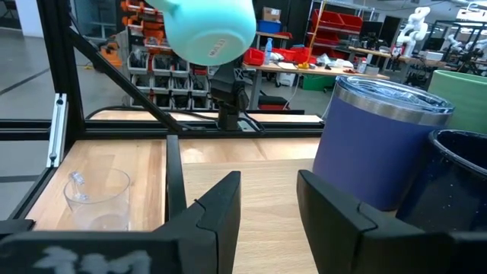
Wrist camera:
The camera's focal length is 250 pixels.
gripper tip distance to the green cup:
251 mm
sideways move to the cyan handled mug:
27 mm left
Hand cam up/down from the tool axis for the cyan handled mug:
up
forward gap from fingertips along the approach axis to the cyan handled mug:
142 mm
